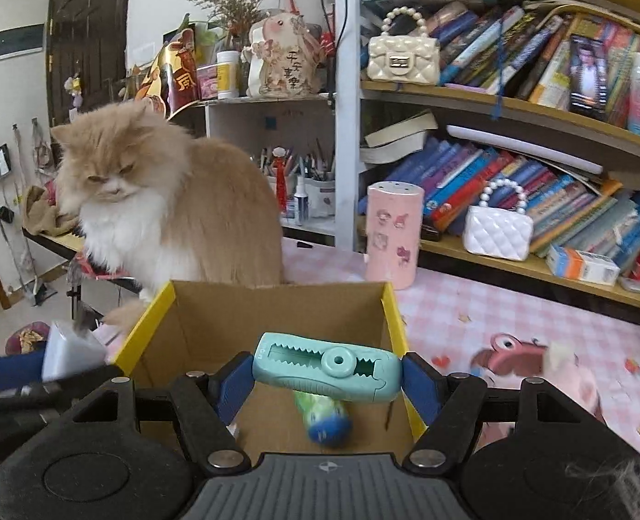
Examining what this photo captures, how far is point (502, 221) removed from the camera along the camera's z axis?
0.544 metres

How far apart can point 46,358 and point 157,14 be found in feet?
4.886

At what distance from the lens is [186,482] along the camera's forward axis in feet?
0.152

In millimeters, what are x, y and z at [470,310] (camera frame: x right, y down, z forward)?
(235, 77, 499)

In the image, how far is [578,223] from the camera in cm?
51.7

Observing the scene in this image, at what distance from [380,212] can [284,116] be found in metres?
0.612

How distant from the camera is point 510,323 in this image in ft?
1.524

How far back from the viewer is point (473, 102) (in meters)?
0.524

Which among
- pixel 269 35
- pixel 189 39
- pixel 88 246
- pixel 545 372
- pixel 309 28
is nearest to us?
pixel 545 372

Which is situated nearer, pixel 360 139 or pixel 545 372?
pixel 545 372

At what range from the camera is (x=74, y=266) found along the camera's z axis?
626mm

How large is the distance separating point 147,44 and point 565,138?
58.56 inches

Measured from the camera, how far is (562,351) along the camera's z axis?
359 mm

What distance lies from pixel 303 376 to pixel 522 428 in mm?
87

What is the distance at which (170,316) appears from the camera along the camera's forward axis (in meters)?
0.338

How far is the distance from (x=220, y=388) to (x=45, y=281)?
2.722m

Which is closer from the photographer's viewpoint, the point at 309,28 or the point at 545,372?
the point at 545,372

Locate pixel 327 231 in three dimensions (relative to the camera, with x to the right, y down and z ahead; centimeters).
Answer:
(1.7, -6.4, 76.7)

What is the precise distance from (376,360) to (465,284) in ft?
1.623

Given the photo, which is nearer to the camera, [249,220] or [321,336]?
[321,336]

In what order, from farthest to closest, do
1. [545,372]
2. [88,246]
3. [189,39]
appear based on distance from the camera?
[189,39], [88,246], [545,372]

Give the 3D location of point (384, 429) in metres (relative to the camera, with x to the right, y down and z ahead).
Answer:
(0.064, 0.169, 0.311)

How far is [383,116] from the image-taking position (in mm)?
652
